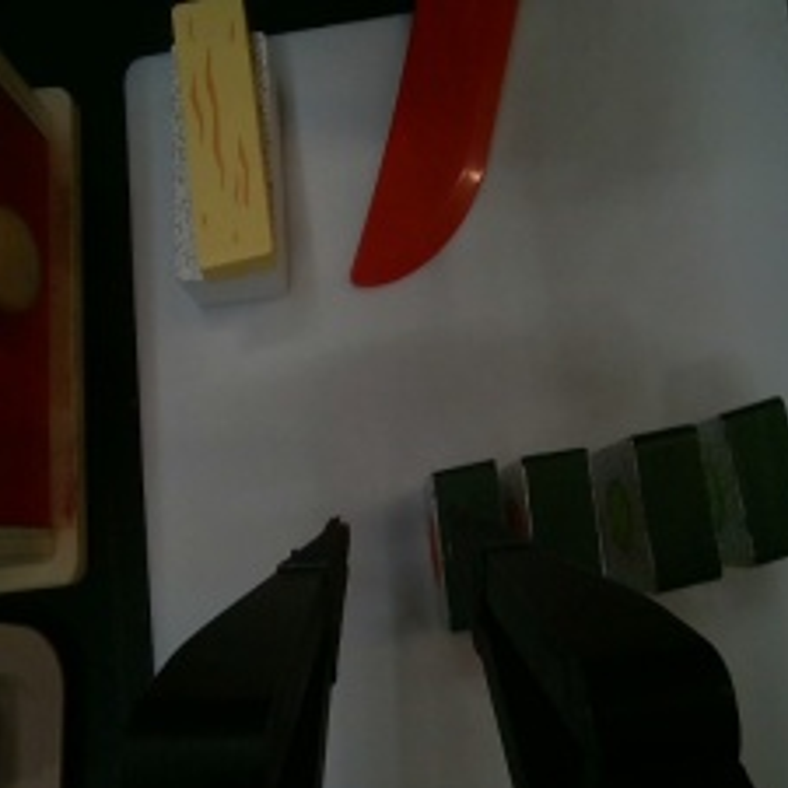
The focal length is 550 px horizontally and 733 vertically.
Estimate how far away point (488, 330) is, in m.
0.21
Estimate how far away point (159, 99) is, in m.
0.22
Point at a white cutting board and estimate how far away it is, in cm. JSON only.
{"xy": [642, 243], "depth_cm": 21.0}
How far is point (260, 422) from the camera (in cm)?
20.7
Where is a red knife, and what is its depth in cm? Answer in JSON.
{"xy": [453, 78], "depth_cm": 21.4}
